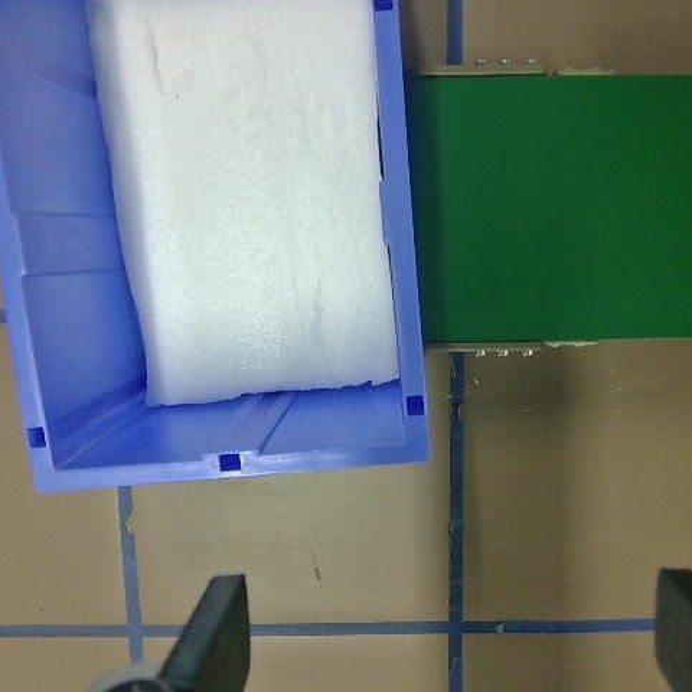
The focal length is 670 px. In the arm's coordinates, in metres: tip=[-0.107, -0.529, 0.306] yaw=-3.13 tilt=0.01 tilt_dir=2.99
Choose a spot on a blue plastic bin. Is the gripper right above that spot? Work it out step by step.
Blue plastic bin: at (94, 436)
Where the gripper would land: (419, 425)
Error right in the image: about -0.178 m
Error up in the image: about -0.010 m
Image right, in the arm's axes = (cos(yaw), sin(yaw)) = (cos(-3.13), sin(-3.13)) = (-1.000, -0.012)
Image up, in the arm's axes = (-sin(yaw), cos(yaw)) = (0.012, -1.000)
Move = error right * image right + error up * image up = -0.178 * (-1.000, -0.012) + (-0.010) * (0.012, -1.000) = (0.178, 0.012) m
Goal = tip + move = (-0.107, -0.529) + (0.178, 0.012) = (0.071, -0.517) m
Length of the move = sqrt(0.178^2 + 0.012^2) = 0.178 m
Lined up (within 0.02 m)? 0.178 >= 0.02, so no
